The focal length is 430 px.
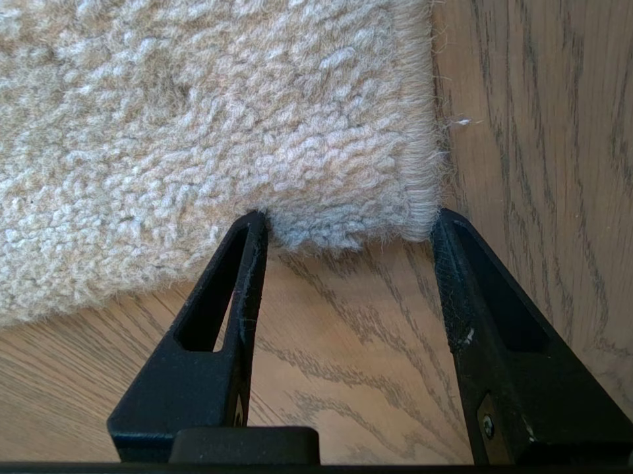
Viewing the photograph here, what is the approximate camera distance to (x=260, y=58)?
0.096 meters

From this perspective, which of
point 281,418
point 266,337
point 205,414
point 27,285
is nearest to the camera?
point 205,414

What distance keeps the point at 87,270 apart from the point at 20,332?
6.2 cm

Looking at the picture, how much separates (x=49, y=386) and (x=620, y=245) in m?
0.252

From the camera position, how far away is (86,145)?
0.358 ft

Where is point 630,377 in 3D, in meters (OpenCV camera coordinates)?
(0.156, 0.070, 0.211)

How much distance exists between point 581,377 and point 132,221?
11.8 cm

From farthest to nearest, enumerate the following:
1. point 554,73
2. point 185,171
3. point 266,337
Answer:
point 266,337
point 185,171
point 554,73

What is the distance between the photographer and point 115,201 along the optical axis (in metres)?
0.121

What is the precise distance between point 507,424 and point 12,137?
0.131 metres

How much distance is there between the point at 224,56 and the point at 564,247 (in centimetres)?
11.8

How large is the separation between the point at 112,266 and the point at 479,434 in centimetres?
11.6

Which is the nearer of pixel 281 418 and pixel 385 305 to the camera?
pixel 385 305

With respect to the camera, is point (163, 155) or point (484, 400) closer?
point (484, 400)

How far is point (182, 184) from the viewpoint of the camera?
119mm

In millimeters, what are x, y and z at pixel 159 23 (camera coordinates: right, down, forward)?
(-33, -45, 89)

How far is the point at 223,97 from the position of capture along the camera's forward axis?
10.2cm

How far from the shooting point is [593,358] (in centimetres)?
19.5

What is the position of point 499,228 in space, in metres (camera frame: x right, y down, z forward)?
(0.056, -0.002, 0.131)

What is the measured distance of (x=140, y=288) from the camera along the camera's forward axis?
14.8 centimetres

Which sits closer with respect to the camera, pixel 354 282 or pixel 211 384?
pixel 211 384

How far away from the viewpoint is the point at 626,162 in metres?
0.113

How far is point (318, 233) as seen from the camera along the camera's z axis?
12.9cm
